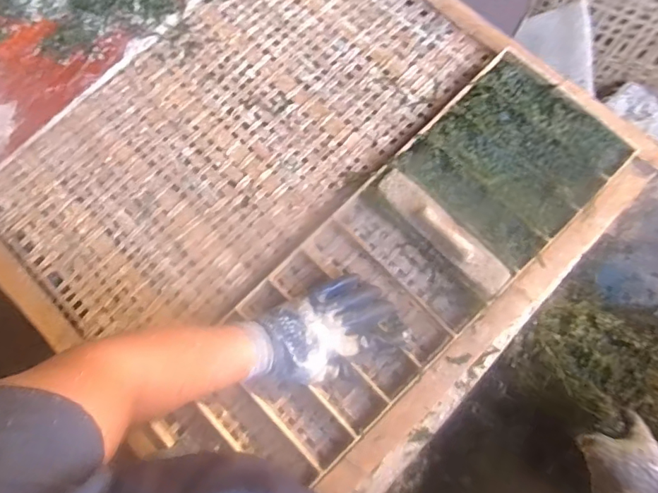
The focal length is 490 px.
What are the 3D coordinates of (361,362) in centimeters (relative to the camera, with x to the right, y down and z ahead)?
(4.2, 15.8, 67.2)

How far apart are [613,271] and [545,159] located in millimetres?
358

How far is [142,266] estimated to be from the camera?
2.290ft

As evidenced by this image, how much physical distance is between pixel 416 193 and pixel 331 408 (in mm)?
306

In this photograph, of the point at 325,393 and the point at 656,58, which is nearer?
the point at 325,393

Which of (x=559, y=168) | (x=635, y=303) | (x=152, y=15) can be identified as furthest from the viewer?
(x=635, y=303)

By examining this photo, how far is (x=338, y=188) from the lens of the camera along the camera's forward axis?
0.716 m

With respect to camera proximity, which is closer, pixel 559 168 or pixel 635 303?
pixel 559 168

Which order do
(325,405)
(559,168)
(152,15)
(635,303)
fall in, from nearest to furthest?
(325,405) < (559,168) < (152,15) < (635,303)

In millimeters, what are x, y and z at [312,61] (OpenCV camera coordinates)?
(-28, -295, 770)

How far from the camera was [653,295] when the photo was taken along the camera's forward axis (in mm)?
906

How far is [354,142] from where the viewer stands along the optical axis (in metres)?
0.726

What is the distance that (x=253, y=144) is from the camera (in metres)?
0.736

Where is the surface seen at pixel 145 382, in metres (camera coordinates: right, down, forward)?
(-0.152, 0.112, 0.397)

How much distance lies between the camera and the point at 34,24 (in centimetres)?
77.7

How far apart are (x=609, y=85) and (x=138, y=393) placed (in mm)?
1062

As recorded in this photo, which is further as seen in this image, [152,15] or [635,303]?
[635,303]

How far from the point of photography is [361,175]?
0.718 m

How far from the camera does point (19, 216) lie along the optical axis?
0.720m

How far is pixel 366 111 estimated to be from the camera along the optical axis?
740 mm

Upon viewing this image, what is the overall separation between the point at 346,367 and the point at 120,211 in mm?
404

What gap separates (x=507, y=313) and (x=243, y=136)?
0.457 meters

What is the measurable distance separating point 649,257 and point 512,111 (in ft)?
1.482
